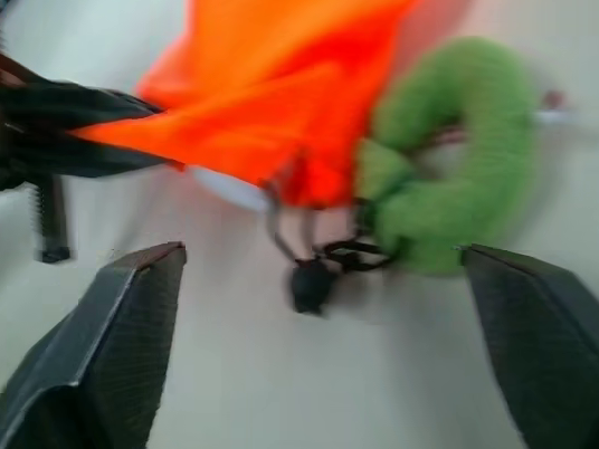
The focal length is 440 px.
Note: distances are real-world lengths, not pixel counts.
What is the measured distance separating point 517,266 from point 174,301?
0.223 ft

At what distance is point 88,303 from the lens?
2.64 inches

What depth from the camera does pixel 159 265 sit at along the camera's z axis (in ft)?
0.26

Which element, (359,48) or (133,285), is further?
(359,48)

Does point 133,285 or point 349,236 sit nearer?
point 133,285

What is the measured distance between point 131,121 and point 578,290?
132 millimetres

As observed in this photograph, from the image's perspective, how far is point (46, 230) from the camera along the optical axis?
188 mm

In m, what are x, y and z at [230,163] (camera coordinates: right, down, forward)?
(-0.022, -0.019, 0.141)

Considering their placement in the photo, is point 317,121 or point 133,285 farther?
point 317,121

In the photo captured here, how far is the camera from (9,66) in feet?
0.53

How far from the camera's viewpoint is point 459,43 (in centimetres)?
13.7

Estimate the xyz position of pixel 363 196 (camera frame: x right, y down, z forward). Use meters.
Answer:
(0.020, -0.009, 0.141)

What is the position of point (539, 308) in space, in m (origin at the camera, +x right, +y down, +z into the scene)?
(0.039, 0.014, 0.073)

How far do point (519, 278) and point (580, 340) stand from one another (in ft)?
0.05

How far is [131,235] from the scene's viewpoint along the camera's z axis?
0.750 feet

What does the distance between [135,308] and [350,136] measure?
0.10 m

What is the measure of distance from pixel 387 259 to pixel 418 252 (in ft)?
0.04

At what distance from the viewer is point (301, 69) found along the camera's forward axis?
0.15 m

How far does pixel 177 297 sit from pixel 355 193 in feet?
0.25

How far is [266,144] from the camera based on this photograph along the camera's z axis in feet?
0.47

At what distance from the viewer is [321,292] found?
139 millimetres
